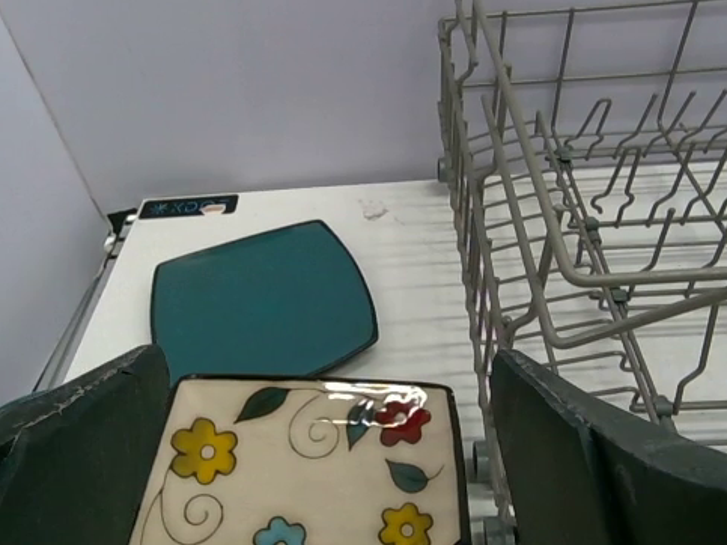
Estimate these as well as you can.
From where the picture was taken, the teal square plate @ 264,301 is about 20.2 inches away.
Of the rack @ 629,214 and the spot at pixel 5,493, the one with the larger depth is the rack @ 629,214.
Measured from the camera, the cream floral square plate @ 306,515 is 14.6 inches away.
The distance of the rack @ 629,214 from the spot at pixel 307,231 is about 12.0 inches.
As far as I can tell, the spot at pixel 3,336 is 19.7 inches from the camera.
Between the spot at pixel 307,231 and the spot at pixel 437,542, the more distant from the lens is the spot at pixel 307,231.
The depth of the spot at pixel 593,324 is 18.7 inches.
The spot at pixel 655,137 appears at a camera distance of 24.4 inches.
